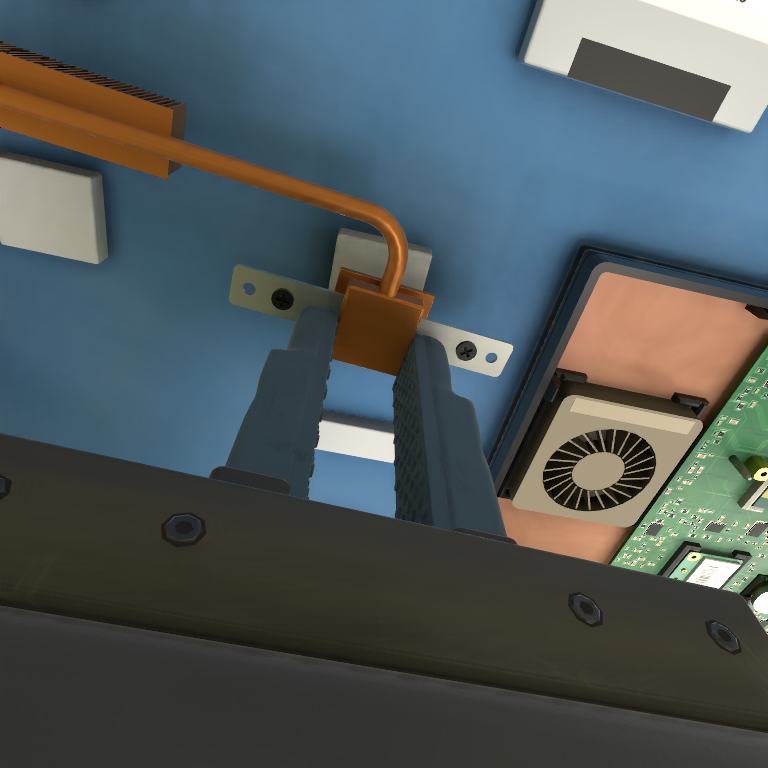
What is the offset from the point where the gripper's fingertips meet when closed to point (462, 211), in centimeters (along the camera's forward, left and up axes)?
(1.6, -3.1, 4.7)

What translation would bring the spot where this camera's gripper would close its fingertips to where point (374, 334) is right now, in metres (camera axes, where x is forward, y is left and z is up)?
(-0.009, -0.002, 0.004)

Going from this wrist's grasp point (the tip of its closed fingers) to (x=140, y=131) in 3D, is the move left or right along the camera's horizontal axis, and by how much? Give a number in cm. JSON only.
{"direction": "left", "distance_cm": 5.1}

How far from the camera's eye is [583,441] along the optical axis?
19.8cm

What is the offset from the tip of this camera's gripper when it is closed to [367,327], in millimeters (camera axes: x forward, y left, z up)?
(-10, 0, 6)

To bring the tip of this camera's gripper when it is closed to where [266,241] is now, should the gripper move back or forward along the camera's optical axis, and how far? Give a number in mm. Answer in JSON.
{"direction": "forward", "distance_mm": 23}

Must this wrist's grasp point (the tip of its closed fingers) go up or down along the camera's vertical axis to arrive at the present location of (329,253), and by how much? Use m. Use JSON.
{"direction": "up", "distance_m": 0.035}

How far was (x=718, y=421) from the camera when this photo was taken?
0.191 m

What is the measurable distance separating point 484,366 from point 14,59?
13.8cm

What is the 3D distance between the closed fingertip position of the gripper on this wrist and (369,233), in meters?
0.046

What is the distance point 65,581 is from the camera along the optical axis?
1.91 inches

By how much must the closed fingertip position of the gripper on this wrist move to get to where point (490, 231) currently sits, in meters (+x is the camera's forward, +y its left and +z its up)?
(0.019, -0.041, 0.041)

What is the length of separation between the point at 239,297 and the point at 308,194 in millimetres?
37

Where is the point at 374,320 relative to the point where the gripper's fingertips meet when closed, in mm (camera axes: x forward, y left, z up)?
(-11, -2, 7)

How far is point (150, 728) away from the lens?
0.133ft

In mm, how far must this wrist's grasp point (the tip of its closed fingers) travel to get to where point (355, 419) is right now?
65

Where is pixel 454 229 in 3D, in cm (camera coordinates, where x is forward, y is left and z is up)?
(17.1, -2.4, 5.2)

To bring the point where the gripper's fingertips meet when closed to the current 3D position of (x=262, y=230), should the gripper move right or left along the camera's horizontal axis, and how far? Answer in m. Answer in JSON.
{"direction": "left", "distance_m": 0.036}

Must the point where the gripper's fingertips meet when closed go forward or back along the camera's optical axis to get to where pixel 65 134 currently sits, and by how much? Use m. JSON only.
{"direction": "back", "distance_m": 0.032}
